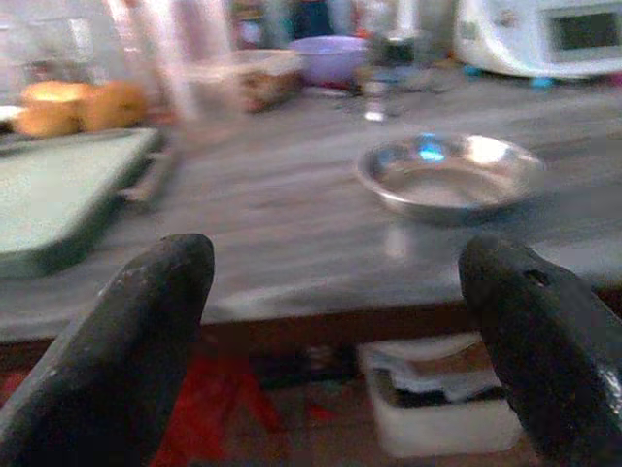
1. Depth reading at point (67, 229)?
A: 13.6 centimetres B: 28.8 centimetres
B: 28.8 centimetres
2. Relative to the camera, is point (458, 220) nearer than point (557, 448)?
A: Yes B: No
B: No
3. Estimate the camera's range to point (427, 225).
A: 13.5 centimetres B: 58.2 centimetres C: 28.0 centimetres D: 120.9 centimetres
C: 28.0 centimetres
4. Checking: how far is point (557, 448) from point (88, 230)?
A: 53.0 centimetres B: 10.8 centimetres C: 31.2 centimetres D: 18.3 centimetres
C: 31.2 centimetres
5. What depth would a depth sensor at the camera report for point (559, 226)?
A: 12.4 centimetres B: 5.9 centimetres C: 26.4 centimetres
C: 26.4 centimetres
6. What's the distance from my viewpoint to point (88, 230)?
A: 8.1 centimetres B: 4.3 centimetres C: 29.3 centimetres D: 15.4 centimetres
C: 29.3 centimetres
7. What is the distance between the camera and point (316, 140)?
A: 4.7 centimetres B: 20.6 centimetres C: 9.9 centimetres D: 43.0 centimetres
D: 43.0 centimetres
